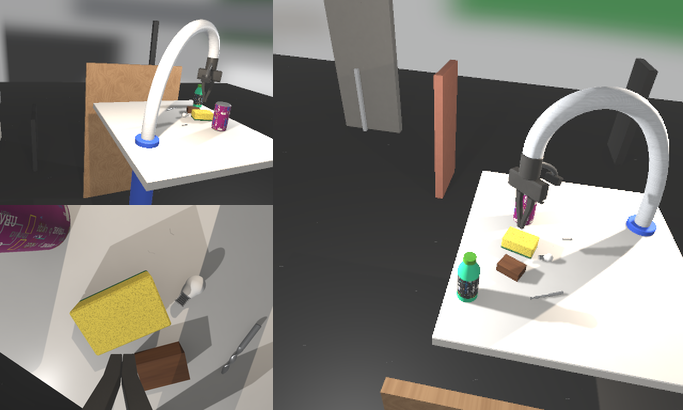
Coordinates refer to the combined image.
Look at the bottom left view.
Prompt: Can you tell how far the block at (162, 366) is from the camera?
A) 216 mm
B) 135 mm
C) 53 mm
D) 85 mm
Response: A)

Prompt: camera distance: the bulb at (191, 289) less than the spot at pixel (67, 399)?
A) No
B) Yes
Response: B)

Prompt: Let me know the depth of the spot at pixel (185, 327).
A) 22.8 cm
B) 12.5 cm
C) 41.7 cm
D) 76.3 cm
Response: A)

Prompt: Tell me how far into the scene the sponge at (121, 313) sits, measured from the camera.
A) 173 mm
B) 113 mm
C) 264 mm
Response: A)

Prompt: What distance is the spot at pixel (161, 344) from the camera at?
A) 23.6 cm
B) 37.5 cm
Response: A)

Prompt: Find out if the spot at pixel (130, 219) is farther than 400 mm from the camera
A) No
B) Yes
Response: A)

